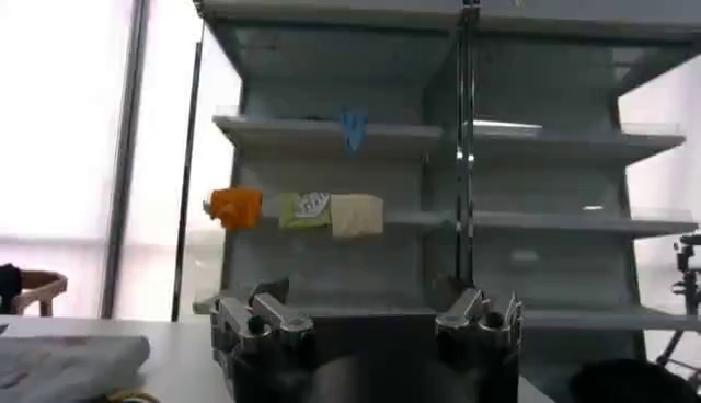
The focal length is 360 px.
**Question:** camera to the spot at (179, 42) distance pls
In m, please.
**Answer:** 2.025m.

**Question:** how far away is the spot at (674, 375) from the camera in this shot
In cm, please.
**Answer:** 121.8cm.

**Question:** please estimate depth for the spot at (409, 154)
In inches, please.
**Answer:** 66.6in.

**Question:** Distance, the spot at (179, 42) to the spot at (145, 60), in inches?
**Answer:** 8.6in.

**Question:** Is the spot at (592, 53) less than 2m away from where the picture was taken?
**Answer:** Yes.

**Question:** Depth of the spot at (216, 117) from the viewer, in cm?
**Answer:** 142.5cm.

